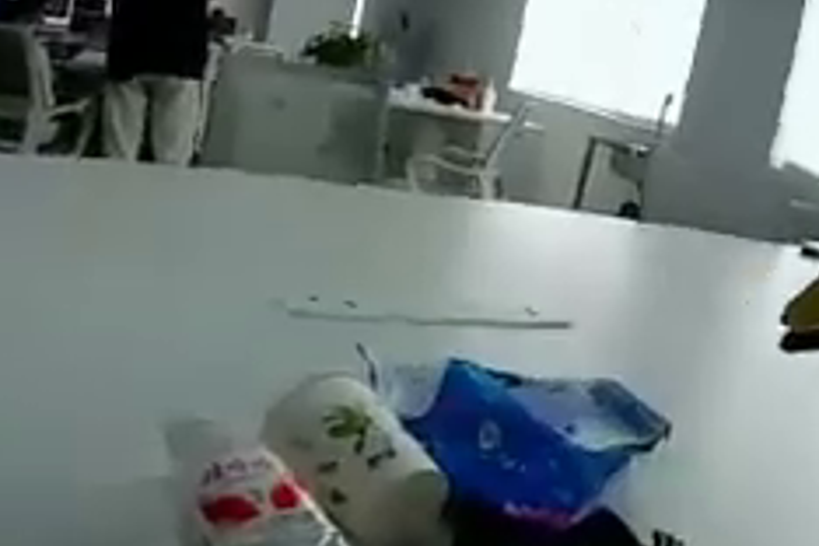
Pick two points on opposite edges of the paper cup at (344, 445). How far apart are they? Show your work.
Real span ≈ 10.2 cm
Opposite edges: (294, 390), (429, 537)
Apparent span = √((429 - 294)² + (537 - 390)²) = 200 px
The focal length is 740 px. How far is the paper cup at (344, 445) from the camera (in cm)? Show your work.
Distance = focal length · real span / apparent span = 740 · 10.2 / 200 = 37.7 cm
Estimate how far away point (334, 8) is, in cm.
571.4
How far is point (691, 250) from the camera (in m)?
1.33
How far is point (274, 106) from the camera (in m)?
1.76
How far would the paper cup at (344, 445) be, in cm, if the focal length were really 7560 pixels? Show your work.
Distance = focal length · real span / apparent span = 7560 · 10.2 / 200 = 385.6 cm
